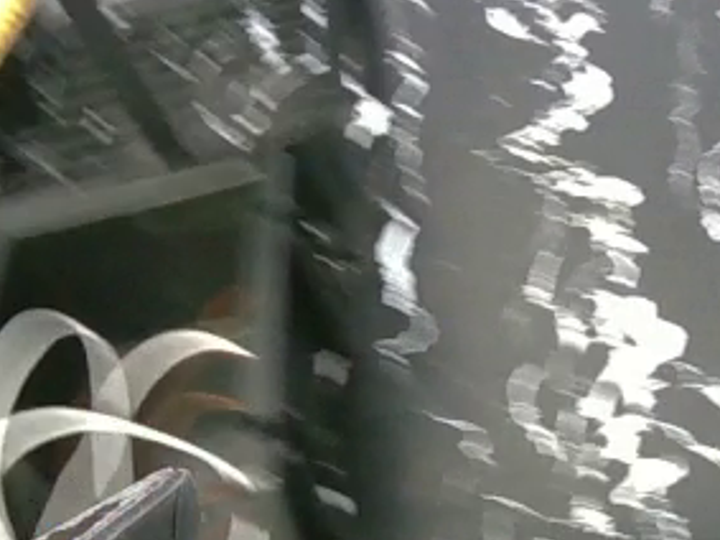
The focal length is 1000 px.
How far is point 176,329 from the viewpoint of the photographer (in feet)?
1.41

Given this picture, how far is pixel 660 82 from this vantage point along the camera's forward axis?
1.486ft

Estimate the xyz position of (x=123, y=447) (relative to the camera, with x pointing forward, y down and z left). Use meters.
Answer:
(0.386, 0.067, 0.088)

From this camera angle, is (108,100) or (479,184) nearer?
(479,184)

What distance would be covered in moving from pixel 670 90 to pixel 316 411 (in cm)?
21.8

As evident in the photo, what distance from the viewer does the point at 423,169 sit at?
1.508 ft

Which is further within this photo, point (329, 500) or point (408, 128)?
point (408, 128)

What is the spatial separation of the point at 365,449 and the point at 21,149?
28.7cm

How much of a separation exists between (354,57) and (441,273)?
16.9cm

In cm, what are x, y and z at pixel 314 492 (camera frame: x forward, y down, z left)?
(32.5, 7.3, 1.5)

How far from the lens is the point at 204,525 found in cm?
35.6

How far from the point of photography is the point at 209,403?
395 millimetres

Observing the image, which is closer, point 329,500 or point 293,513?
point 293,513

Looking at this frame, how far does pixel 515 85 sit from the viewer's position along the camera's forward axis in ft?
1.58

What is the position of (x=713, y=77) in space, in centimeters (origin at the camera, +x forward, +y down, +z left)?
(44.5, -8.7, -16.0)

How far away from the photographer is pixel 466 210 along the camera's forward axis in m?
0.43

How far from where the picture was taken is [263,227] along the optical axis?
0.34 metres

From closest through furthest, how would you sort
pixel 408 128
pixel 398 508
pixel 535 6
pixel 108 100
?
pixel 398 508 → pixel 408 128 → pixel 535 6 → pixel 108 100

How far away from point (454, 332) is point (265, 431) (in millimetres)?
126

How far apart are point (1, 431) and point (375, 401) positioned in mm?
129

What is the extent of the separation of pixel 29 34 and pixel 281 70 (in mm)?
136

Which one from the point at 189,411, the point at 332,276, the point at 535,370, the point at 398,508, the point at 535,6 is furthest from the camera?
the point at 535,6

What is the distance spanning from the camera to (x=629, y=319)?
368mm
